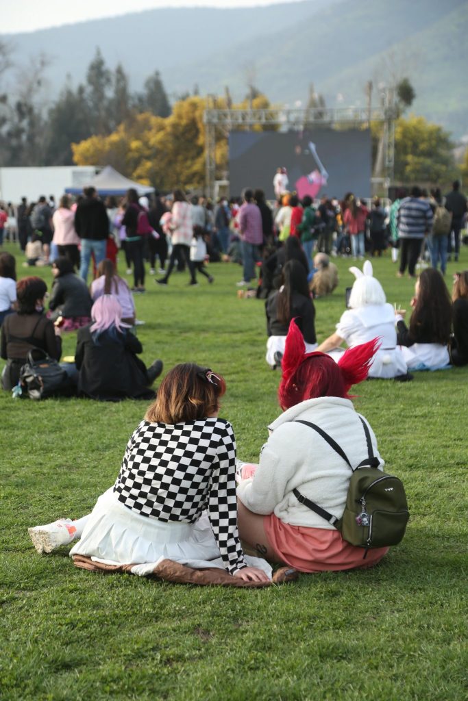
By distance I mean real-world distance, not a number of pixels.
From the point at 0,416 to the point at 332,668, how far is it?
4.92 m

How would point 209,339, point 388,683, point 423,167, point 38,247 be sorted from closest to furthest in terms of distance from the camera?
1. point 388,683
2. point 209,339
3. point 38,247
4. point 423,167

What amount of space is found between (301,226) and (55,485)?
11771 mm

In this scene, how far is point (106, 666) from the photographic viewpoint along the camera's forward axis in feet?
10.6

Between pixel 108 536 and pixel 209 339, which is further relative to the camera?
pixel 209 339

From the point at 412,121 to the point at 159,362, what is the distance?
68003mm

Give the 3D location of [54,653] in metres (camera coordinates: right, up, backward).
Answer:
(-0.69, -1.17, -3.33)

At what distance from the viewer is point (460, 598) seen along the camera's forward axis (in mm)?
3791

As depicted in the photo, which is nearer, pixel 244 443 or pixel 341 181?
pixel 244 443

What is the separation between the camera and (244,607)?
374 cm

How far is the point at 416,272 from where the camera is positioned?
1988 centimetres

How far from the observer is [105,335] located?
7.68m

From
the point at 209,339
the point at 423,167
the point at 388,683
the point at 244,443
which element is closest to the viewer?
the point at 388,683

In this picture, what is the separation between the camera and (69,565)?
4.30 meters

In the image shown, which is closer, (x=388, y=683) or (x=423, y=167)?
(x=388, y=683)

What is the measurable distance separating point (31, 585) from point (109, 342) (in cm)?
386

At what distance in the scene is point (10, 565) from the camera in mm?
4273

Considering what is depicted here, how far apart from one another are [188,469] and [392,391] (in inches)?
181

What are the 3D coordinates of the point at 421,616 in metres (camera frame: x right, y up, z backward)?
(0.78, -1.12, -3.62)

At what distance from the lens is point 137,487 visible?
4059mm

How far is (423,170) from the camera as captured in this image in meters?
69.4

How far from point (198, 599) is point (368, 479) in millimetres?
921

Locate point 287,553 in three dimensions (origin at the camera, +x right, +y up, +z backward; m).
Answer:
(0.26, -0.98, -4.14)
